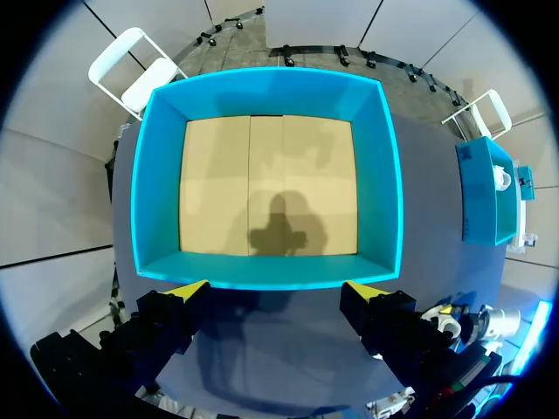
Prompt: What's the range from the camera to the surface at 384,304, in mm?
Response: 64

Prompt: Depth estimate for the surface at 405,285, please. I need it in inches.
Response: 13.6

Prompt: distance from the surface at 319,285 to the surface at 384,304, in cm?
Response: 14.8

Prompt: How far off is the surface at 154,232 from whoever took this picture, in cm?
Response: 25.0

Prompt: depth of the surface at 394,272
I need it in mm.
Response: 205

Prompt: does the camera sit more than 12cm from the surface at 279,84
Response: Yes.

